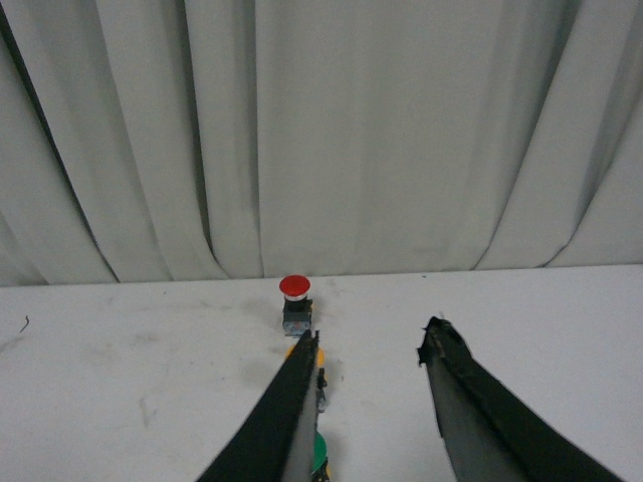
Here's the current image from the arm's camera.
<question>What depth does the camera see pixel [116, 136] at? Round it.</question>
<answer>47 cm</answer>
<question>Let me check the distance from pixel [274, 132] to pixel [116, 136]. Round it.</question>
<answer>19 cm</answer>
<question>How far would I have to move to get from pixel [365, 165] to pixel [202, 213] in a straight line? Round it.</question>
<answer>22 cm</answer>
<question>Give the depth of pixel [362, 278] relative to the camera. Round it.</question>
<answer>61 cm</answer>
